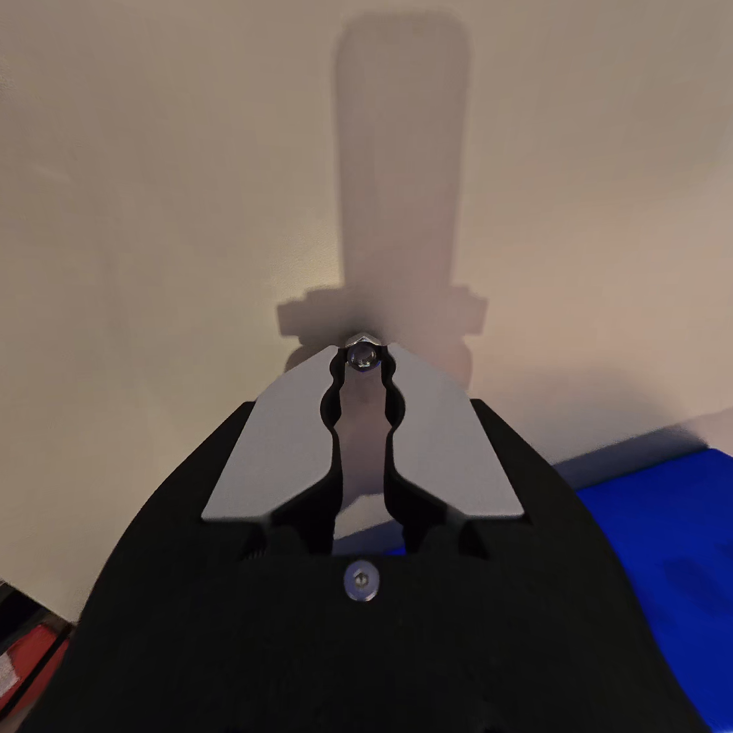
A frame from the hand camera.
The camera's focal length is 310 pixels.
> Quick one: depth of the silver hex nut located at <362, 351>, in cm? Answer in JSON.
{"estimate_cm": 14.1}
> How far away from the viewer does the point at <252, 315> sit, in cm? Answer in JSON.
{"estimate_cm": 14.5}
> Quick one: depth of the point at <316, 473>, in cm? Answer in JSON.
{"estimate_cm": 7.3}
